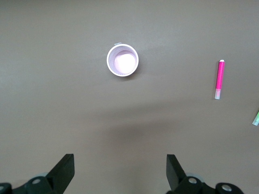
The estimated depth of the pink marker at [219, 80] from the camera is 51.8 centimeters.
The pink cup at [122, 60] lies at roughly 50.2 centimeters from the camera.
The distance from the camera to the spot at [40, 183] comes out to 10.2 centimeters.
